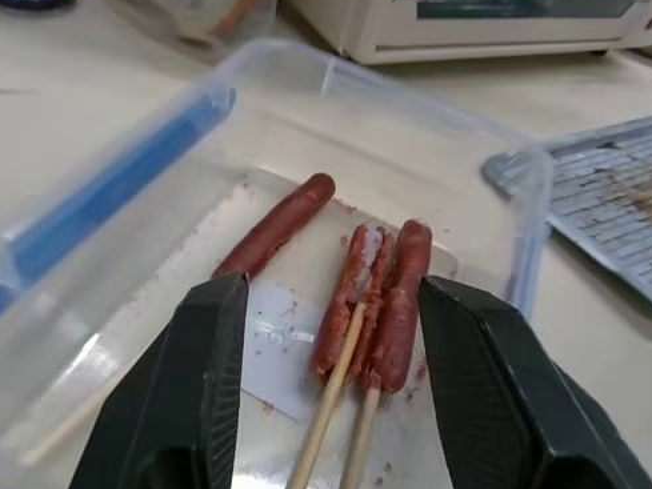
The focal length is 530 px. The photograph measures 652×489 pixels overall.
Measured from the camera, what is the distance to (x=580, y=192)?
1.061ft

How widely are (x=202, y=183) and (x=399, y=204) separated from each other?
0.340ft

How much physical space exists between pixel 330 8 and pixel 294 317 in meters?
0.23

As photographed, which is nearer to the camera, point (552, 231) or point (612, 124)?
point (552, 231)

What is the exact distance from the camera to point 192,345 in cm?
7.2

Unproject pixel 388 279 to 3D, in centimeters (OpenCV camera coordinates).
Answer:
(2.7, 1.5, 23.0)

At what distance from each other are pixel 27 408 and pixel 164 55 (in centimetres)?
25.3

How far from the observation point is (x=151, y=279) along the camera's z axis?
0.21 m

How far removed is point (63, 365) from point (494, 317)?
15.5 cm

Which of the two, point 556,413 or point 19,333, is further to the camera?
point 19,333

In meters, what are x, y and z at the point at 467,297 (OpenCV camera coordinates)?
(0.022, 0.009, 0.085)

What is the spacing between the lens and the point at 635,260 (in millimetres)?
284

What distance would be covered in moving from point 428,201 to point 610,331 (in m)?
0.11

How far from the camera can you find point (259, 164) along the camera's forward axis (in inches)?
11.02

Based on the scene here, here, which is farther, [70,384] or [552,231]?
[552,231]

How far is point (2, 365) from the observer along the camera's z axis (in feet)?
0.54

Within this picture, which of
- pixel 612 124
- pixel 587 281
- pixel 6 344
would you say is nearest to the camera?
pixel 6 344

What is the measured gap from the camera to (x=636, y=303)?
0.869 feet

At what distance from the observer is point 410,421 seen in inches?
7.81

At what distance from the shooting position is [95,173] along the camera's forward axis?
0.17 meters

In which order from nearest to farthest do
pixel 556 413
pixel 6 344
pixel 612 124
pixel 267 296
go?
pixel 556 413 → pixel 6 344 → pixel 267 296 → pixel 612 124

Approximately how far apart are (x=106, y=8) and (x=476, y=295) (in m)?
0.38

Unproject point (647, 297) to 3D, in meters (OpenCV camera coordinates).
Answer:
(0.155, 0.026, 0.260)
